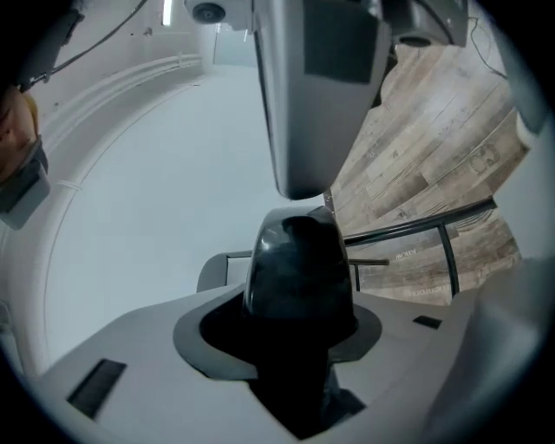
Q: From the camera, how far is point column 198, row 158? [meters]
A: I'd say 0.803 m.
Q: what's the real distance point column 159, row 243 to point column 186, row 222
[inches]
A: I get 7.2 in.
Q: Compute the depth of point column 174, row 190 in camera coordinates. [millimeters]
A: About 687 mm.
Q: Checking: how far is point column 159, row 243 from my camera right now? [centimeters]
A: It's roughly 55.4 cm from the lens.
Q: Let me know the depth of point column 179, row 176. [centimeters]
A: 73.1 cm.
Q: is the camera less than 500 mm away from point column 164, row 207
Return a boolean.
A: false
